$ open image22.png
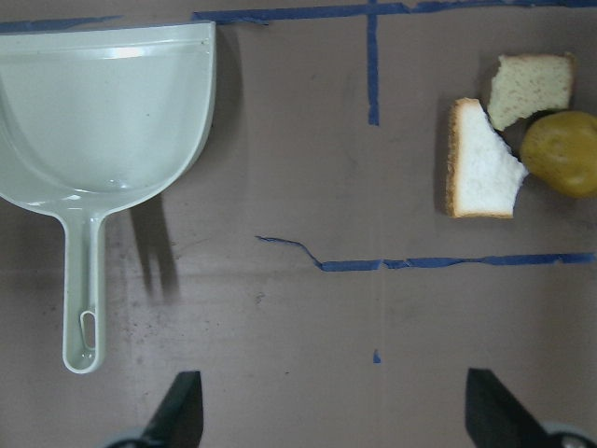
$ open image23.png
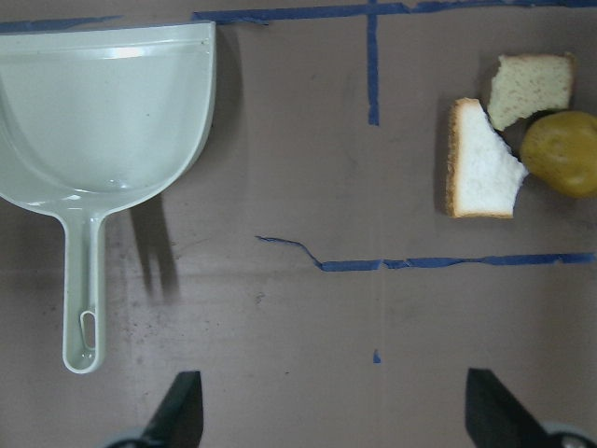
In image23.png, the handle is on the left.
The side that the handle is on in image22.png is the left.
